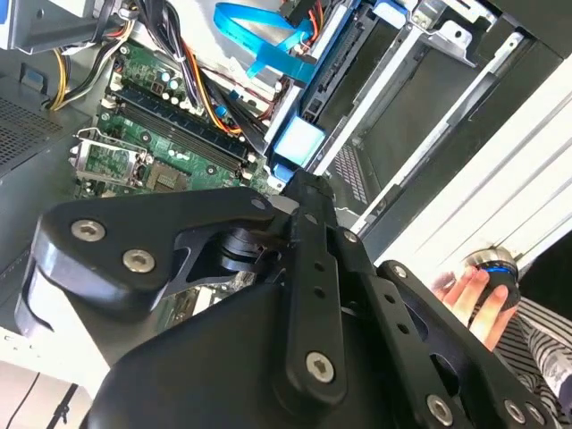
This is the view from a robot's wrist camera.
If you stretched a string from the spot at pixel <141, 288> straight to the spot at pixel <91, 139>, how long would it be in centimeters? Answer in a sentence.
The spot at pixel <141, 288> and the spot at pixel <91, 139> sit about 33.8 cm from each other.
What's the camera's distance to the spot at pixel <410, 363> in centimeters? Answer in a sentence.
In this image, the depth of the spot at pixel <410, 363> is roughly 7.8 cm.
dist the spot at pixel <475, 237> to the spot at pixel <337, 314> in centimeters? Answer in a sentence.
Taking depth into account, the spot at pixel <475, 237> and the spot at pixel <337, 314> are 42.3 cm apart.
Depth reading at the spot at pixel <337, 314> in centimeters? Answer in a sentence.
In this image, the depth of the spot at pixel <337, 314> is roughly 8.2 cm.
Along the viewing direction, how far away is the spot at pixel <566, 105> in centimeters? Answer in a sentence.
The camera is separated from the spot at pixel <566, 105> by 34.8 cm.
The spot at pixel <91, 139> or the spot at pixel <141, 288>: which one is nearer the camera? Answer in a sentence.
In the depth comparison of the spot at pixel <91, 139> and the spot at pixel <141, 288>, the closer one is the spot at pixel <141, 288>.
